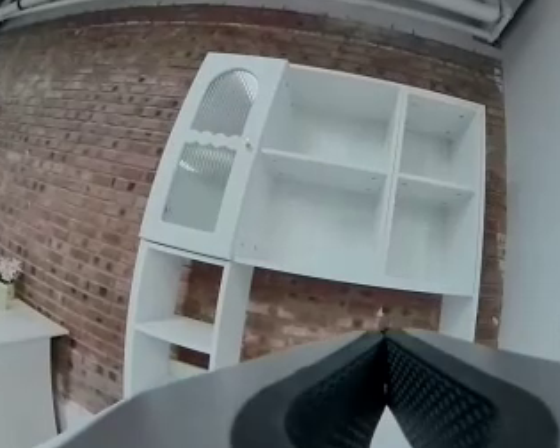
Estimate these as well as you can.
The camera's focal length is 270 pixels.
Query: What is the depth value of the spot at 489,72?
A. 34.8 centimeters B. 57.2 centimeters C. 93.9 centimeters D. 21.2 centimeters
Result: C
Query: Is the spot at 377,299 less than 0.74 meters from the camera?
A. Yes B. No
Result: B
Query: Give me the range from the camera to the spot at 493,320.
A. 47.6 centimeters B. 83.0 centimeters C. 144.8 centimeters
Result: B
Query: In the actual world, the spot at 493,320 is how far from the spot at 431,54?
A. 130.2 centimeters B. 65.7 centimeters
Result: A
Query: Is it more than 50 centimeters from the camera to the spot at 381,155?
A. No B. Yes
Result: B
